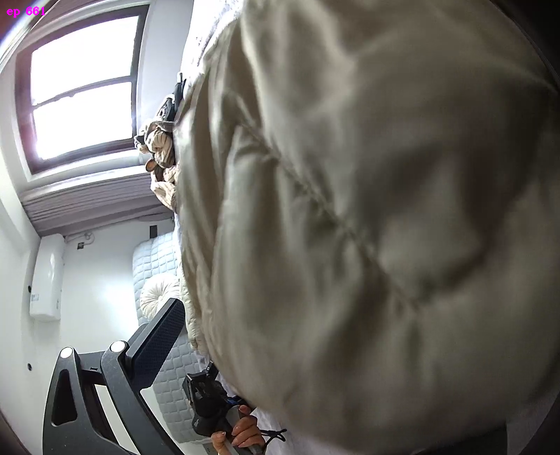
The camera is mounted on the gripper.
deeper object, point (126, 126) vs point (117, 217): Point (117, 217)
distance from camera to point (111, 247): 179 cm
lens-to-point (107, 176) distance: 150 cm
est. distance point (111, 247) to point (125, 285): 50 cm
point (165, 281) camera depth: 138 cm
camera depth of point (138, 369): 6 cm
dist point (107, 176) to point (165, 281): 117 cm
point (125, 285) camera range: 161 cm
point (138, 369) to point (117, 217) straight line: 250 cm
